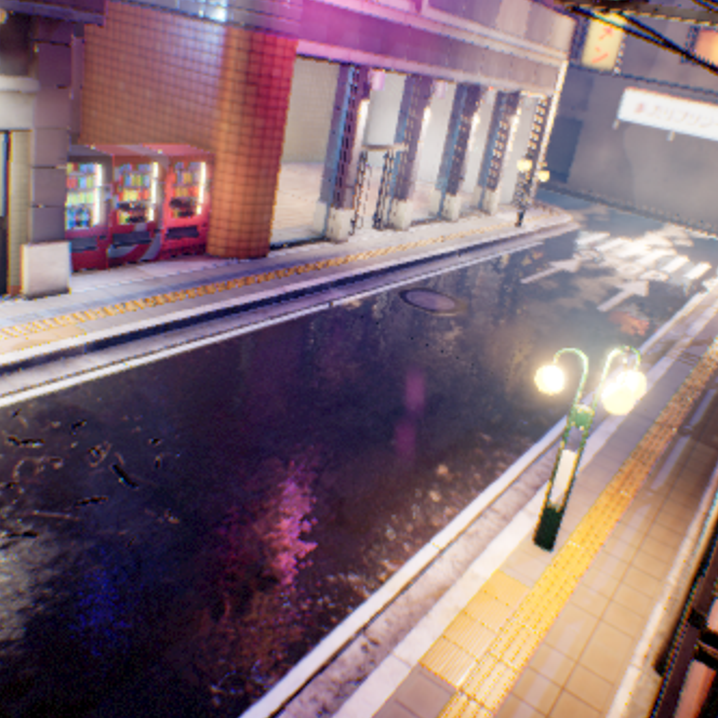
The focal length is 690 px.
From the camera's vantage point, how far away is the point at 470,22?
17.4m

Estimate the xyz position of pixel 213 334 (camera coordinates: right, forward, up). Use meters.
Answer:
(-2.32, 11.51, 0.46)

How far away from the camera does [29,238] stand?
10.8 metres

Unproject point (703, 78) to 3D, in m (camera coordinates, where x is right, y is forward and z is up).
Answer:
(15.87, 29.35, 12.85)

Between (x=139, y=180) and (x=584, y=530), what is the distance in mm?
9556

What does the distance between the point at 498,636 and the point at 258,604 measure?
2.15 metres

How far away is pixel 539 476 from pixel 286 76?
9.04 m

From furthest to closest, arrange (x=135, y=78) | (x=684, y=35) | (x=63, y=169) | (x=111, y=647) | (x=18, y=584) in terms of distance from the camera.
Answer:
(x=684, y=35), (x=135, y=78), (x=63, y=169), (x=18, y=584), (x=111, y=647)

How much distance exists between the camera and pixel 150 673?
19.0ft

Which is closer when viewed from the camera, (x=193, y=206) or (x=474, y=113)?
(x=193, y=206)

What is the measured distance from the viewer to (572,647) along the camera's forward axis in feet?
20.7

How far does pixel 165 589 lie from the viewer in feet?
21.5

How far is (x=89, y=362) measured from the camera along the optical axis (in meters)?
10.0

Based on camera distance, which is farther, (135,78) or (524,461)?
(135,78)

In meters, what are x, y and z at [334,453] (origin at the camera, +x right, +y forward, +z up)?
(-0.27, 8.92, -1.14)

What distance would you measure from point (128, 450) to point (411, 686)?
14.0 ft

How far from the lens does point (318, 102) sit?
25.4m

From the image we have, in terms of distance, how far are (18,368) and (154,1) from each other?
8.36 m

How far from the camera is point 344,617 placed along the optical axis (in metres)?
6.55

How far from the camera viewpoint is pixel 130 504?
7497 millimetres

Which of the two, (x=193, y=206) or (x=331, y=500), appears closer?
(x=331, y=500)

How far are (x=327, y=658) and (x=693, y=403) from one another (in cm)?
831

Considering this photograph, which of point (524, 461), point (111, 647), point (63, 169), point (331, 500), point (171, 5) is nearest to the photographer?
point (111, 647)
